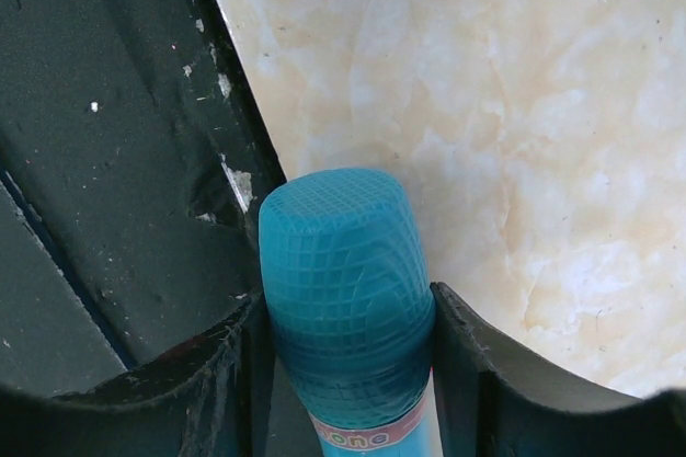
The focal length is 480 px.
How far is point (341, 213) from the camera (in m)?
0.11
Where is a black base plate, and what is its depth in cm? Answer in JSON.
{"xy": [68, 178], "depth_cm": 12.2}
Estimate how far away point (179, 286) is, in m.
0.14
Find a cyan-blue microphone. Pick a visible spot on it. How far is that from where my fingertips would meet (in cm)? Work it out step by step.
Where the fingertips would meet: pixel (355, 290), depth ≈ 14.9 cm
Cyan-blue microphone: pixel (347, 254), depth ≈ 10.6 cm
Ahead = object depth − fingertip depth = 10.6 − 14.9 = -4.3 cm
Right of the fingertips ≈ -0.1 cm
Down from the fingertips ≈ -1.4 cm
Distance = √(ahead² + right² + down²) = √((-4.3)² + (-0.1)² + (-1.4)²) = 4.5 cm
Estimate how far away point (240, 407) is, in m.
0.09
